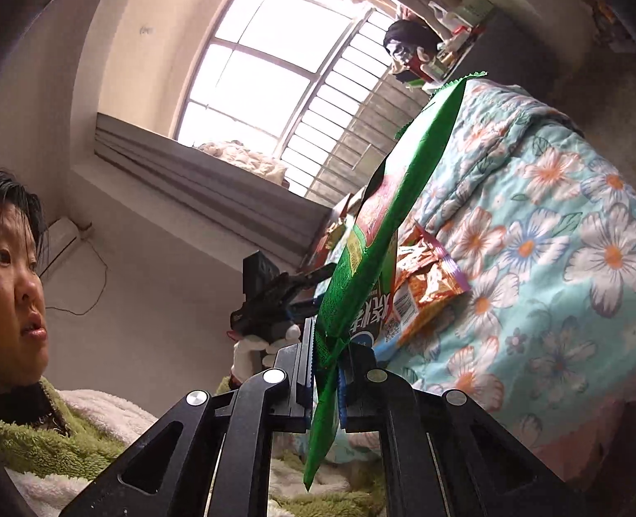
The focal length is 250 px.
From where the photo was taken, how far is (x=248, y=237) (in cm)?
145.7

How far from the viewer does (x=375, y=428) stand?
65 mm

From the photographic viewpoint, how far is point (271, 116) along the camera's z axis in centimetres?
209.0

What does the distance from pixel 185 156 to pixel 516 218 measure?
1604mm

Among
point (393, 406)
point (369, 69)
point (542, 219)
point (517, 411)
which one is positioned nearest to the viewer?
point (393, 406)

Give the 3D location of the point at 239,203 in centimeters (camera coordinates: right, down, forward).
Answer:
(-47.0, -33.0, 143.0)

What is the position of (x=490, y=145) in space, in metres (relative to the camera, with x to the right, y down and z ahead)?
(0.214, -0.145, 0.239)

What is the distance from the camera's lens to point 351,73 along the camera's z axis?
1.714 meters

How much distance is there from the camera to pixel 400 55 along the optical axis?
1077 mm

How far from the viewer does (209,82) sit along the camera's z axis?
75.44 inches

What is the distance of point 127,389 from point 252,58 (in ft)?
8.977

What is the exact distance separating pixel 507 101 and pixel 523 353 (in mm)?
344

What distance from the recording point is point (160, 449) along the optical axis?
0.146 feet

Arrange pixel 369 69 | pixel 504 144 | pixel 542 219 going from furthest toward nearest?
pixel 369 69
pixel 504 144
pixel 542 219

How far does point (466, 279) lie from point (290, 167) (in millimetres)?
2349

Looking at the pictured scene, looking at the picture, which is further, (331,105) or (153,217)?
(331,105)

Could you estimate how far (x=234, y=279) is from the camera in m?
1.287

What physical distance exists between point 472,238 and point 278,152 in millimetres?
2310

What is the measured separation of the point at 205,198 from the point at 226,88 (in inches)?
55.67

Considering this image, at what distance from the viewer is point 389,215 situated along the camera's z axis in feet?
0.251

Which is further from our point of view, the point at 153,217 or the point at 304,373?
the point at 153,217

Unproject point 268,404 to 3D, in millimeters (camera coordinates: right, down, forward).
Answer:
(-16, 45, 67)

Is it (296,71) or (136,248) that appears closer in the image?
(136,248)
